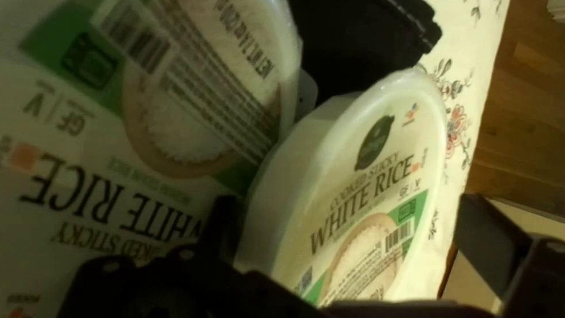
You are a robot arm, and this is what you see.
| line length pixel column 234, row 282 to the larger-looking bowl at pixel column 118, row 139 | 4.7 cm |
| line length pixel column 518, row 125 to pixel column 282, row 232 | 163.8 cm |
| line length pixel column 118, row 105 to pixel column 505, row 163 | 166.2 cm |
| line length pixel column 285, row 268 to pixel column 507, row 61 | 151.5 cm |
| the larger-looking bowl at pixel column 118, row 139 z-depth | 10.7 cm |
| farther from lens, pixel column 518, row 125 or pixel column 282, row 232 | Pixel column 518, row 125 |
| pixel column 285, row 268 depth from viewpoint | 14.0 cm |
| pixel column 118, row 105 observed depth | 10.3 cm |
